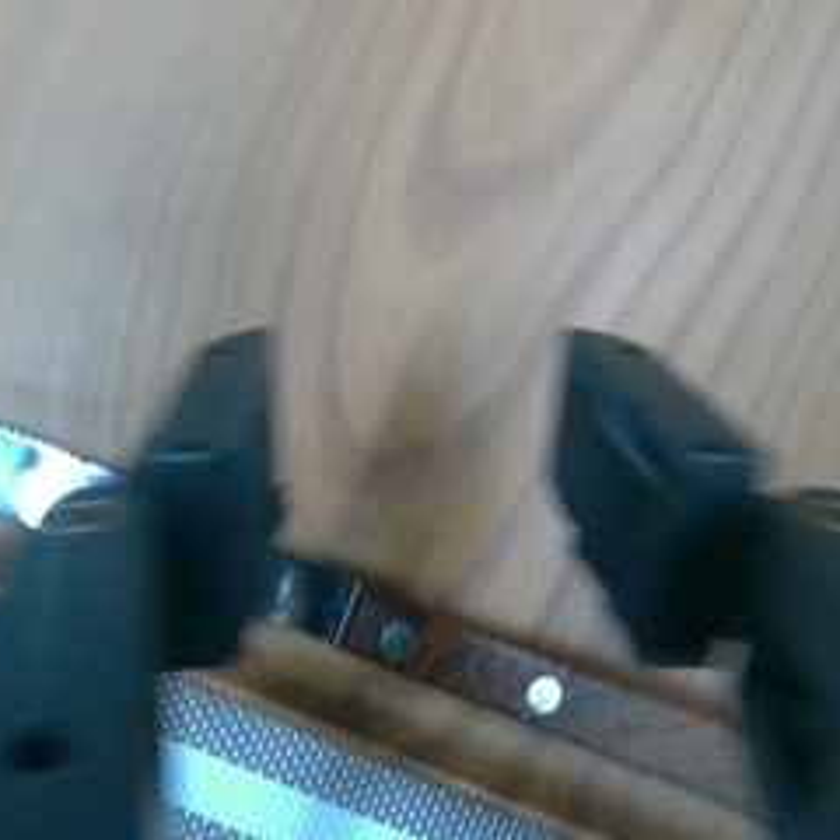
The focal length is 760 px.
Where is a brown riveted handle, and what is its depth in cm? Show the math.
Position in the image: (411, 638)
Edge pixels: (548, 729), (572, 670)
Size in pixels = √((572 − 548)² + (729 − 670)²) = 64 px
Actual size ≈ 1.2 cm
Depth = focal length × actual size / size in pixels = 760 × 1.2 / 64 = 14.2 cm
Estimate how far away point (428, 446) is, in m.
0.142
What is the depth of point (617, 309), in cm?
14.4
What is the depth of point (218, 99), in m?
0.144
